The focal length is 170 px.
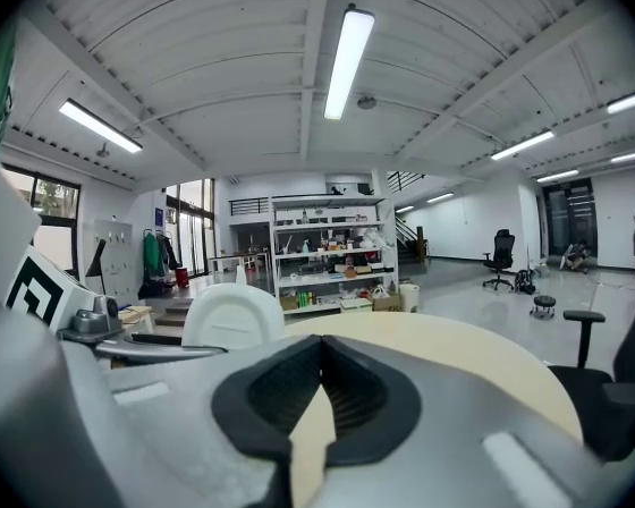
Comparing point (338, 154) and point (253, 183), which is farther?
point (253, 183)

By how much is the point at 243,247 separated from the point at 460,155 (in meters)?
6.482

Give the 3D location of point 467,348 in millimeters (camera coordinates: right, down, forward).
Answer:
(496, 319, 409)

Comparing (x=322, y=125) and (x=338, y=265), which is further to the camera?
(x=338, y=265)

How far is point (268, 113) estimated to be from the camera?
1.788 meters

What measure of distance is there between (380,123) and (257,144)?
1971mm

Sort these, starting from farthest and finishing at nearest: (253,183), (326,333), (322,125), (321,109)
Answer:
(253,183) → (322,125) → (321,109) → (326,333)

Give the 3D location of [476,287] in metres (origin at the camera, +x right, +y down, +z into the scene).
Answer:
(3.265, 0.707, 2.680)

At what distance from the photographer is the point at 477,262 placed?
4006mm

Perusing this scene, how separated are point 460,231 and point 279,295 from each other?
5.490 m

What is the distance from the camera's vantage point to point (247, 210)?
504.4 cm

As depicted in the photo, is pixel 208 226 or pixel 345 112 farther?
pixel 208 226

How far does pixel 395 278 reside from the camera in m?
2.617

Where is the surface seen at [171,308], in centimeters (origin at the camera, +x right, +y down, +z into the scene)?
(-263.8, 100.1, 248.1)

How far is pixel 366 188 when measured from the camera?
551.9 cm

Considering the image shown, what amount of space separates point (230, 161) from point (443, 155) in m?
4.338

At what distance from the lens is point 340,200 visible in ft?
8.545

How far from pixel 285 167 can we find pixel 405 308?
10.234ft

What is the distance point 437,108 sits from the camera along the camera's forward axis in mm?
1562

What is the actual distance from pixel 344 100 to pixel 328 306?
260.4 centimetres

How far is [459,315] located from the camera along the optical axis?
197.9 cm

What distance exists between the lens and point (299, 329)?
0.738 m

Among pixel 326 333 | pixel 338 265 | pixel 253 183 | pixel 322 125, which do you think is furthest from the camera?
pixel 253 183
